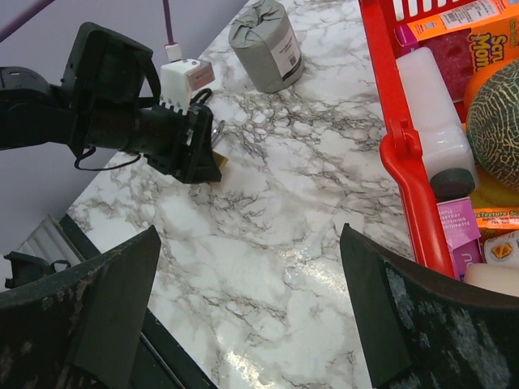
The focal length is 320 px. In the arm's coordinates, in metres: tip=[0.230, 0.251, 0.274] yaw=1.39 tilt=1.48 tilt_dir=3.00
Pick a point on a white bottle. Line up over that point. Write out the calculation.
White bottle: pixel (434, 121)
Going straight down, the gripper lands at: (348, 336)
Error right in the image ≈ 0.129 m
Error up in the image ≈ 0.156 m
Image right, in the arm's axes = (cos(yaw), sin(yaw)) = (cos(1.39), sin(1.39)) = (0.180, 0.984)
Image up, in the arm's axes = (-sin(yaw), cos(yaw)) = (-0.984, 0.180)
Move = error right · image right + error up · image up = 0.129 · (0.180, 0.984) + 0.156 · (-0.984, 0.180) = (-0.130, 0.155) m
New position = tip + move = (0.230, 0.251) + (-0.130, 0.155) = (0.100, 0.406) m
Length of the move = √((-0.130)² + 0.155²) = 0.202 m
Lined up to begin with (within 0.02 m)? 0.202 ≥ 0.02, so no
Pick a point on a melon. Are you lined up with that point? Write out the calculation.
Melon: pixel (495, 121)
Going straight down, the gripper lands at: (348, 336)
Error right in the image ≈ 0.163 m
Error up in the image ≈ 0.119 m
Image right, in the arm's axes = (cos(yaw), sin(yaw)) = (cos(1.39), sin(1.39)) = (0.180, 0.984)
Image up, in the arm's axes = (-sin(yaw), cos(yaw)) = (-0.984, 0.180)
Move = error right · image right + error up · image up = 0.163 · (0.180, 0.984) + 0.119 · (-0.984, 0.180) = (-0.088, 0.182) m
New position = tip + move = (0.230, 0.251) + (-0.088, 0.182) = (0.142, 0.433) m
Length of the move = √((-0.088)² + 0.182²) = 0.202 m
Lined up (within 0.02 m)? 0.202 ≥ 0.02, so no
